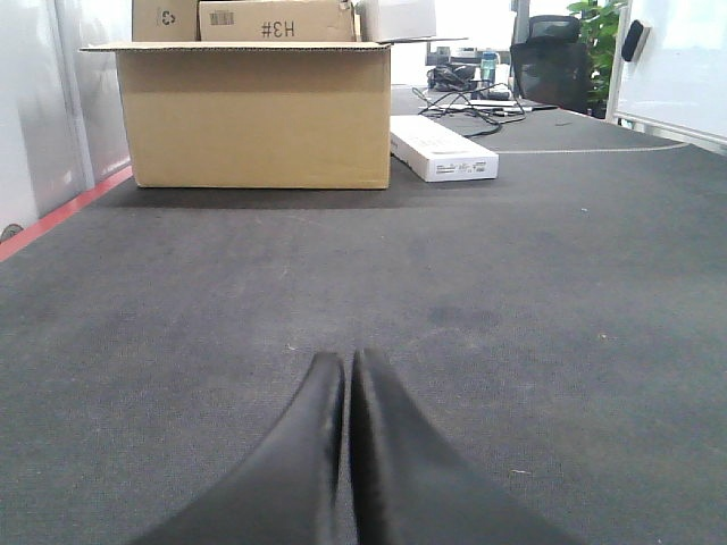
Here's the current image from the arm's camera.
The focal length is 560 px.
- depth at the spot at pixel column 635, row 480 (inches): 13
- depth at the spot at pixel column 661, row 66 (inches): 60
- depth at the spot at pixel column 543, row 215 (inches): 34
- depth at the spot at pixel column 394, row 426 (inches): 3
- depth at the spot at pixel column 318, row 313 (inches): 22
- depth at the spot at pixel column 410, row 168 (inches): 46
